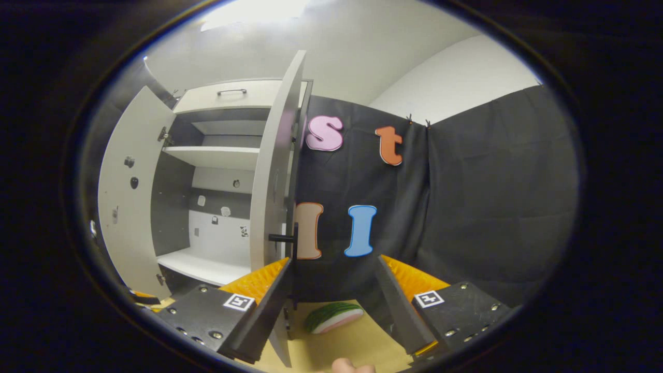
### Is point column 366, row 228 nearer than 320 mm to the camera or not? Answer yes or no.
no

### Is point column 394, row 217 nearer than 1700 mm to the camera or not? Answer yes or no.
yes

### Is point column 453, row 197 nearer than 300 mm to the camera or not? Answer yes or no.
no

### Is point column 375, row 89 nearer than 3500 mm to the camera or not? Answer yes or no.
yes

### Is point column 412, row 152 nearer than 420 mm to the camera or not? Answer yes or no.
no

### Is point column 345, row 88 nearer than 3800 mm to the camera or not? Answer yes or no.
yes

